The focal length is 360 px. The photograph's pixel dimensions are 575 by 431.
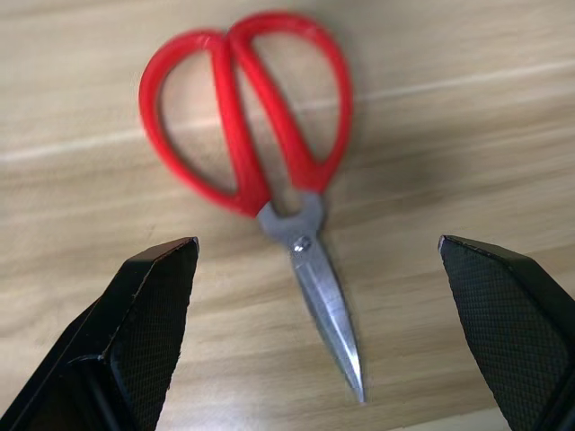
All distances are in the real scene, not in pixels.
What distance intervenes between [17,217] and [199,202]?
0.079 meters

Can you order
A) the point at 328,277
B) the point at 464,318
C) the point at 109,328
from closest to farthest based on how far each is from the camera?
the point at 109,328, the point at 464,318, the point at 328,277

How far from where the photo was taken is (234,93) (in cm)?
15.6

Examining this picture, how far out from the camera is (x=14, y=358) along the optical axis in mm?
147

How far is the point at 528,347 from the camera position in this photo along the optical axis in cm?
6.6

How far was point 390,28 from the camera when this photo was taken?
0.160 metres

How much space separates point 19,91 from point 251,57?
0.345 feet

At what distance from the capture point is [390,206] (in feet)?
0.502

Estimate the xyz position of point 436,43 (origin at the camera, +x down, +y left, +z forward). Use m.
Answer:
(-0.080, -0.068, 0.160)

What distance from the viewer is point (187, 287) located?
0.306 feet

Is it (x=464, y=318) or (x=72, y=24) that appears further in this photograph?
(x=72, y=24)

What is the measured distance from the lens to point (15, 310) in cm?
14.9

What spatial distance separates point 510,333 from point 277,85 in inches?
5.18

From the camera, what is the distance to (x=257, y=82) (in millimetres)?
155

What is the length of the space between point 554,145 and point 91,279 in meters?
0.213

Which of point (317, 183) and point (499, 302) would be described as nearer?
point (499, 302)

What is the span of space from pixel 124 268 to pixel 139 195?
3.54 inches

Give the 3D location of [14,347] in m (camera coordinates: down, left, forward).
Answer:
(0.055, 0.115, 0.148)

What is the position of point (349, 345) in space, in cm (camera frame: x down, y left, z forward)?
(5.2, -2.5, 14.3)

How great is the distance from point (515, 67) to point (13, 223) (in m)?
0.234

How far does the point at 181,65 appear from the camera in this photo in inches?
6.32

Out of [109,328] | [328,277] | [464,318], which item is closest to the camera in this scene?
[109,328]
